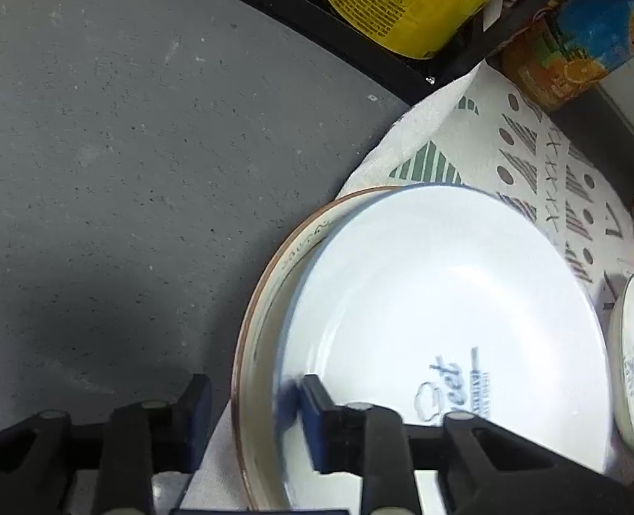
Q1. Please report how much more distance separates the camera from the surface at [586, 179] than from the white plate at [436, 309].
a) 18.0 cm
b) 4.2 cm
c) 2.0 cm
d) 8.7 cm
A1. a

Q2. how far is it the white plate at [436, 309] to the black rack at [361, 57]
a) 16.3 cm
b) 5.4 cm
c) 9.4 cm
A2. a

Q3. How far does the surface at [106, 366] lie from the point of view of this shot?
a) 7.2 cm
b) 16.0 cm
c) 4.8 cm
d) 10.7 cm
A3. b

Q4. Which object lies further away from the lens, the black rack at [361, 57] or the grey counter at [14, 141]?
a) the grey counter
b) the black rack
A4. b

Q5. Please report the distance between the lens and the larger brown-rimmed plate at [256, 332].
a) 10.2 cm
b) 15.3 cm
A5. b

